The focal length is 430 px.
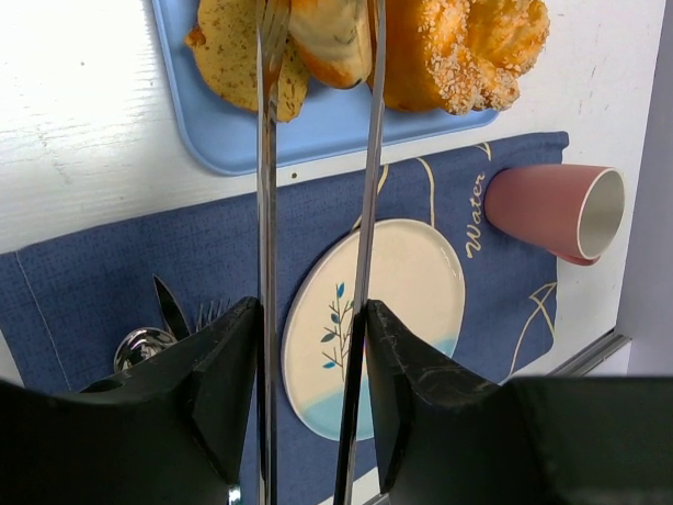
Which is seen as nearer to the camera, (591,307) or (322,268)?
(322,268)

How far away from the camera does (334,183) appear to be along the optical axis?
1.063 feet

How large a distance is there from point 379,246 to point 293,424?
0.166 m

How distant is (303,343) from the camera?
340 millimetres

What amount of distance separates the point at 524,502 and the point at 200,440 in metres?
0.069

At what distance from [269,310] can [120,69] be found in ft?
0.583

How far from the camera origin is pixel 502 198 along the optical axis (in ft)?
1.403

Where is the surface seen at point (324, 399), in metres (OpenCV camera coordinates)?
(-0.010, 0.126, 0.368)

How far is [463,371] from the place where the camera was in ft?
0.276

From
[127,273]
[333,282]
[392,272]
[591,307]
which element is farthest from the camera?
[591,307]

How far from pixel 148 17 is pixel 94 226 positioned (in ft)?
0.394

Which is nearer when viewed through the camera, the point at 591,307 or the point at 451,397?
the point at 451,397

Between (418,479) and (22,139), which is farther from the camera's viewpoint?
(22,139)

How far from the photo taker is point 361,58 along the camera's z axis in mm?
238

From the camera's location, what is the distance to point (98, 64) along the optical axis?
227mm

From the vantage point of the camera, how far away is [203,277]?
0.932ft

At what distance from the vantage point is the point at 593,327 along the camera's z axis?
2.231ft

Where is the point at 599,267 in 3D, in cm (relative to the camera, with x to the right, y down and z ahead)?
(38.7, 2.2, 63.8)

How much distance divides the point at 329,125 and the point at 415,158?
0.091m

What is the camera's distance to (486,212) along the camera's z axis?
446mm

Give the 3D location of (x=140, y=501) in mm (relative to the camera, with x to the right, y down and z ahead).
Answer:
(-31, 39, 66)

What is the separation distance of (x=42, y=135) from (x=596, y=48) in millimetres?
556

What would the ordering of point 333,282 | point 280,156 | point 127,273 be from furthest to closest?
point 333,282 → point 280,156 → point 127,273
